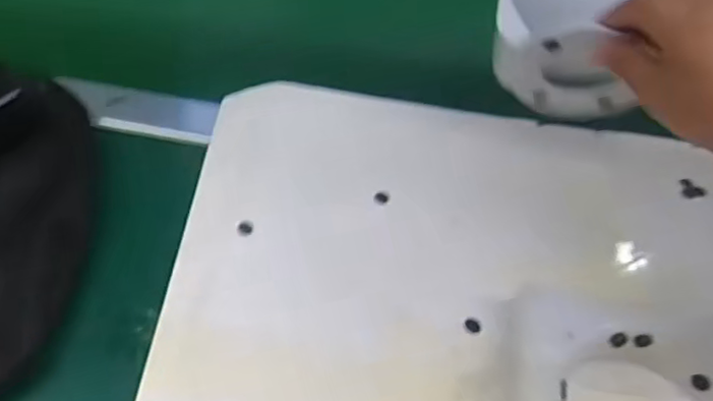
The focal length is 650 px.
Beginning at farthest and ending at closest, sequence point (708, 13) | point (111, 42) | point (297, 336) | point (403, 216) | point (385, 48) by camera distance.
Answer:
point (111, 42)
point (385, 48)
point (403, 216)
point (297, 336)
point (708, 13)

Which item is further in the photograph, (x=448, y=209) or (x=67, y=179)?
(x=448, y=209)

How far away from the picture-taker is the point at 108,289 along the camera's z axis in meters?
0.392

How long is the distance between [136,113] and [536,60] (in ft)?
1.332

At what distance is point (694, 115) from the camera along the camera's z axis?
37.9 cm

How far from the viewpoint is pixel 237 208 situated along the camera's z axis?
44.6 cm

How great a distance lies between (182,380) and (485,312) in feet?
0.627

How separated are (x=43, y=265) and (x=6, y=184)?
6.6 centimetres

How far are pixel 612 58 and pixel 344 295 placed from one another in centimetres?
21.8

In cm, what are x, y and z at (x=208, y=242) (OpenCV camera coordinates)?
(-10.0, 2.9, 43.1)

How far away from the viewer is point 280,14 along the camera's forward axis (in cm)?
92.1

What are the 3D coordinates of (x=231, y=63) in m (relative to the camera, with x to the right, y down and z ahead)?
(-0.193, -0.211, 0.976)

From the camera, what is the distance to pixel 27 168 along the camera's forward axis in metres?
0.415

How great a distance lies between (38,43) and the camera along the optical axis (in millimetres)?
1023

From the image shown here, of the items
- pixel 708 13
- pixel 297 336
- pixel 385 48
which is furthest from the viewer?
pixel 385 48

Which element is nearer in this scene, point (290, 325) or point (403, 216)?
point (290, 325)

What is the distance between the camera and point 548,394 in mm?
379

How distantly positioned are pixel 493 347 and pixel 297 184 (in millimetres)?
169

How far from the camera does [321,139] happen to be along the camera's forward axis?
0.490 m

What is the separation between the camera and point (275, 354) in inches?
15.55

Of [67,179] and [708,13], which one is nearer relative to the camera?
[708,13]

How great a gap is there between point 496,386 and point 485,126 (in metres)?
0.203

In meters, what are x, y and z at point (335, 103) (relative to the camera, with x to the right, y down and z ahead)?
(-0.017, -0.076, 0.508)
